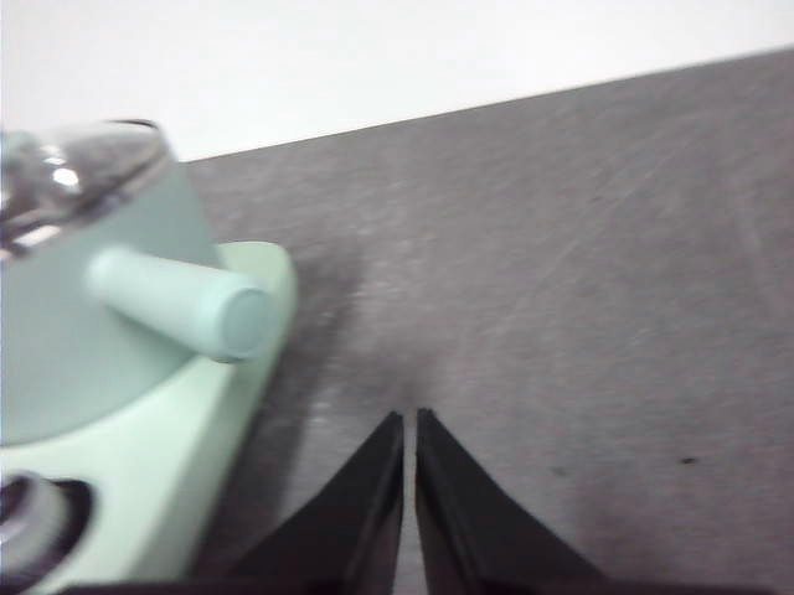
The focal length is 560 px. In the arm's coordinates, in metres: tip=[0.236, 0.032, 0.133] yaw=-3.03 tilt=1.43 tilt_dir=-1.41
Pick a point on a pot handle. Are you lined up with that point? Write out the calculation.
Pot handle: at (187, 305)
Going straight down, the gripper lands: below the picture
Offset right in the picture ≈ -0.075 m
Offset up in the picture ≈ 0.069 m
Picture right, in the arm's axes = (cos(yaw), sin(yaw)) = (cos(-3.03), sin(-3.03)) = (-0.994, -0.111)
Picture up, in the arm's axes = (-sin(yaw), cos(yaw)) = (0.111, -0.994)
Move = offset right × picture right + offset up × picture up = -0.075 × (-0.994, -0.111) + 0.069 × (0.111, -0.994) = (0.082, -0.060) m
Target = tip + move = (0.236, 0.032) + (0.082, -0.060) = (0.318, -0.028) m
Distance to move = √(0.082² + (-0.060)²) = 0.102 m
Lined up (within 0.02 m)? 0.102 ≥ 0.02, so no
